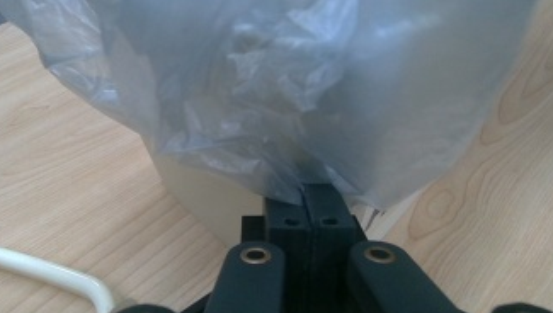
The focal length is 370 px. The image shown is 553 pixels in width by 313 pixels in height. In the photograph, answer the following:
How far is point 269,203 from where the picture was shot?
9.5cm

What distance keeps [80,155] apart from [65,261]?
0.086 metres

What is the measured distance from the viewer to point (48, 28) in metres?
0.102

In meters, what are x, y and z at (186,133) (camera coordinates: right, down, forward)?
(-0.026, -0.006, 0.103)

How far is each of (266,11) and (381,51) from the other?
0.089 feet

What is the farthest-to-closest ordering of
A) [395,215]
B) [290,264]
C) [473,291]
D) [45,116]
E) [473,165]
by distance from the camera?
[45,116] → [473,165] → [395,215] → [473,291] → [290,264]

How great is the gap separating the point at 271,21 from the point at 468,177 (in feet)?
0.671

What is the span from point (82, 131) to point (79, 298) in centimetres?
13.7

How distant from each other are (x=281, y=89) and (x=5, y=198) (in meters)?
0.236

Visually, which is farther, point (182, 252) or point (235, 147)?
point (182, 252)

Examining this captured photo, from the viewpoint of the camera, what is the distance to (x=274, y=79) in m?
0.086

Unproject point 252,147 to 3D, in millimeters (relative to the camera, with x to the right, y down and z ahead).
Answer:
(-6, -2, 97)

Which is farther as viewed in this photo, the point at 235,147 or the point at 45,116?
the point at 45,116

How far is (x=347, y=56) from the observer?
0.085m

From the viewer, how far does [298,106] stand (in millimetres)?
89

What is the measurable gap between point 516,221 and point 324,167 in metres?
0.173

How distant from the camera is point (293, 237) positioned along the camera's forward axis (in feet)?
0.266

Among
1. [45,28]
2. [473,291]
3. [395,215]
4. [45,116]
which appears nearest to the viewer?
[45,28]

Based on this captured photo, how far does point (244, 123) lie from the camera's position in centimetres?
9.4

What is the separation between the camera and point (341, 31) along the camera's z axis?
8.3 centimetres

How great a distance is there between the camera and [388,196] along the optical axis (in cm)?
13.0

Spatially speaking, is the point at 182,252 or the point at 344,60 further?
the point at 182,252

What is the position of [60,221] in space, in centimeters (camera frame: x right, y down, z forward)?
(-13.4, 4.1, 21.9)
